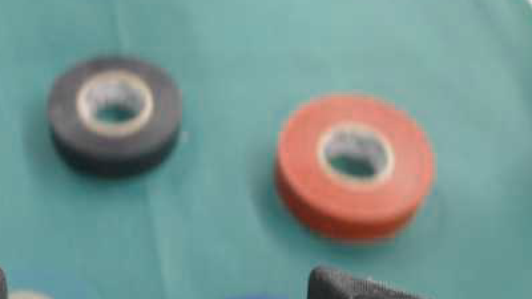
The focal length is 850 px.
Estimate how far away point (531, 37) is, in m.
0.477
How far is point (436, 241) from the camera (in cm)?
39.7
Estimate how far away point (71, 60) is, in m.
0.453
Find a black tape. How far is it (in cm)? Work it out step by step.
Pixel: (95, 152)
Edge pixels: (48, 116), (180, 116)
Span in pixels = 180 - 48 = 132 px
Physical span ≈ 6.4 cm
Distance from the camera = focal length × physical span / span in pixels = 850 × 6.4 / 132 = 41.2 cm
